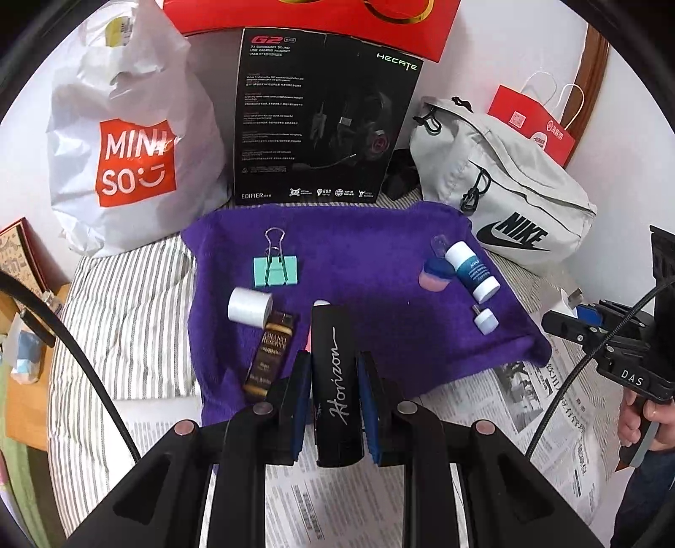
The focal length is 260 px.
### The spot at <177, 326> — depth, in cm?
20.2 cm.

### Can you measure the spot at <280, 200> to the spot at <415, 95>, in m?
0.288 m.

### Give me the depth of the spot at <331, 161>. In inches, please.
11.9 in.

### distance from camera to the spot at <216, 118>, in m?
0.220 m.

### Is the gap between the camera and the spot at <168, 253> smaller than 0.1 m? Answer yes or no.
No.

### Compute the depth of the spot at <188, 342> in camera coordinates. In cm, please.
19.6 cm.

